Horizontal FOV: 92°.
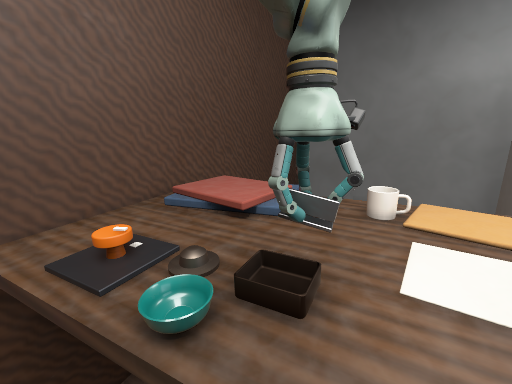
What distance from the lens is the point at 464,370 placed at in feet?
0.99

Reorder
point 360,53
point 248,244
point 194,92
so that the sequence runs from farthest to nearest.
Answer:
point 360,53 → point 194,92 → point 248,244

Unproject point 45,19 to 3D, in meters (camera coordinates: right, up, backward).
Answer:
(-0.601, 0.493, -0.714)

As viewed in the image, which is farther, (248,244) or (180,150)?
(180,150)

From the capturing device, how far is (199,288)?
42.6 cm

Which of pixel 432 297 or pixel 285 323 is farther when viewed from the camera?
pixel 432 297

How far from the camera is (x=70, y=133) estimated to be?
2.616 ft

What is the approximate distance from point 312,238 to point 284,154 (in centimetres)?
43.2

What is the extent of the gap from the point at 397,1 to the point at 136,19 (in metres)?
3.15

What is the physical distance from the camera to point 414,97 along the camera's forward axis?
2.95 meters

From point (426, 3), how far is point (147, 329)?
3819mm

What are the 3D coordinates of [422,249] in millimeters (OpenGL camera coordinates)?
(392, -135, -588)

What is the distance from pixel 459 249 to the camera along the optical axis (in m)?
0.59

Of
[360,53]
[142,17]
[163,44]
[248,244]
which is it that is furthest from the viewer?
[360,53]

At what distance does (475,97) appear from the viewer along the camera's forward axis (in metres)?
2.70

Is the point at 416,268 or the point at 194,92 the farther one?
the point at 194,92

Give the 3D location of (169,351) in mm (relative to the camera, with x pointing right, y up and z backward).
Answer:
(-117, -216, -338)

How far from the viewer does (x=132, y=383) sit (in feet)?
3.45

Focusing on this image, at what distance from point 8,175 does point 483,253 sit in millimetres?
1208

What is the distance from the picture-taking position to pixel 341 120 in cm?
27.8

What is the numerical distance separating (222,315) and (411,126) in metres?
3.42

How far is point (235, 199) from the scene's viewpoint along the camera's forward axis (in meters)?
0.82

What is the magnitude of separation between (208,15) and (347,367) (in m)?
1.56
